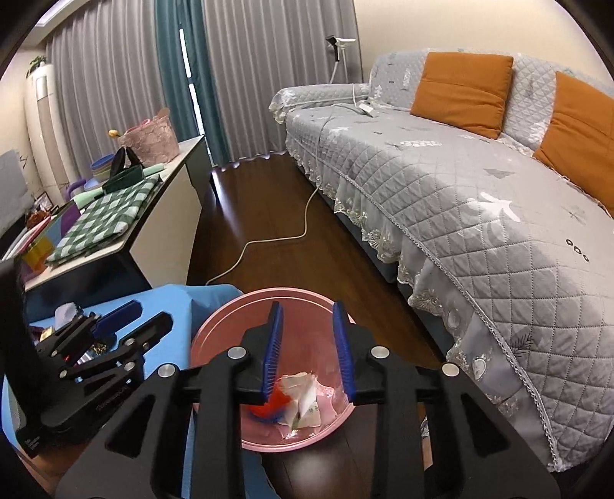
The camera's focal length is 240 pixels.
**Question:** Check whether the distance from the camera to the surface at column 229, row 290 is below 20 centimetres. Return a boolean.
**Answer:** False

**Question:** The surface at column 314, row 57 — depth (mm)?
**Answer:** Estimated at 1563 millimetres.

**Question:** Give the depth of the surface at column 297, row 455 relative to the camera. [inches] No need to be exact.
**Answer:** The camera is 14 inches from the surface at column 297, row 455.

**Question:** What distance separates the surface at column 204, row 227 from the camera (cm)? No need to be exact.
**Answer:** The camera is 112 centimetres from the surface at column 204, row 227.

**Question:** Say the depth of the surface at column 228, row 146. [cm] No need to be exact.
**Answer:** Maybe 186 centimetres.

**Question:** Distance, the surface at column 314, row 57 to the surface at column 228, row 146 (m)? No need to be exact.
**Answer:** 1.14 metres

